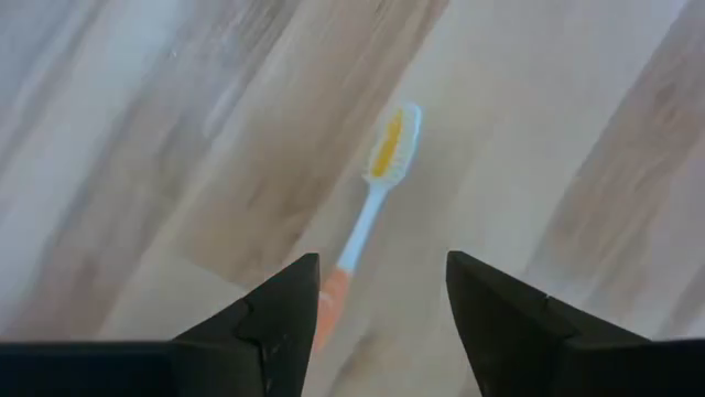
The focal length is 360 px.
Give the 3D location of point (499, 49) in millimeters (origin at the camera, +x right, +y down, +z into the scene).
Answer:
(56, -59, 137)

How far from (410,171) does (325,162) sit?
33mm

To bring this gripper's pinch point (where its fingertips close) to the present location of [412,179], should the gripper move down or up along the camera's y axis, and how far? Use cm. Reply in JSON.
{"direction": "up", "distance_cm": 2.8}

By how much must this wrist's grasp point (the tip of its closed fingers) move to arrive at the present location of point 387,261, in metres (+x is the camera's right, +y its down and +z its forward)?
(0.003, 0.005, 0.033)

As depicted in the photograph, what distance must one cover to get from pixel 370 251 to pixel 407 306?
2.9cm

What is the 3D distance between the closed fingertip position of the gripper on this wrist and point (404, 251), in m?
0.035

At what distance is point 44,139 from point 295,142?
80 millimetres

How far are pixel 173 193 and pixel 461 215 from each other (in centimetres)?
10.8

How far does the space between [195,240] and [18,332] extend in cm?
6.6

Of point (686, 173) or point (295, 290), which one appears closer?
point (295, 290)

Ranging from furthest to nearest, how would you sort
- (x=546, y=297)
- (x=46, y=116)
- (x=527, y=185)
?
(x=527, y=185) > (x=46, y=116) > (x=546, y=297)

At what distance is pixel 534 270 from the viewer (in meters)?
0.156

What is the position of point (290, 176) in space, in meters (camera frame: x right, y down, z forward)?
(-0.023, -0.009, 0.130)

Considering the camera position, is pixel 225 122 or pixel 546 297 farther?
pixel 225 122

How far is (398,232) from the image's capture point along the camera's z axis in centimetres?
14.1

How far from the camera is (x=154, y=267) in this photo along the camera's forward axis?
0.412 ft

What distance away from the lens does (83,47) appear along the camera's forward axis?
112 millimetres

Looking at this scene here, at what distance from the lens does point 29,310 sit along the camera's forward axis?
0.120 meters

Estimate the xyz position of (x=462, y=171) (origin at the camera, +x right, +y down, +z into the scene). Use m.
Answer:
(0.043, -0.012, 0.142)

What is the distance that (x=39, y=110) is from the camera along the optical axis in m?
0.112

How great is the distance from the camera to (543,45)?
140mm

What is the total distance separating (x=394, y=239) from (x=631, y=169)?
0.112 meters

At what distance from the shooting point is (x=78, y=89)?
0.113m

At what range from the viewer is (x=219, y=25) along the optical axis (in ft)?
0.386

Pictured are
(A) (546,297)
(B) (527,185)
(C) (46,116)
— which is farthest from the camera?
(B) (527,185)

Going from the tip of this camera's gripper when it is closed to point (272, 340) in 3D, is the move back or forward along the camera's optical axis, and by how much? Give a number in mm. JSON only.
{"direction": "back", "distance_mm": 47}

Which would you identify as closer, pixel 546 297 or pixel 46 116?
pixel 546 297
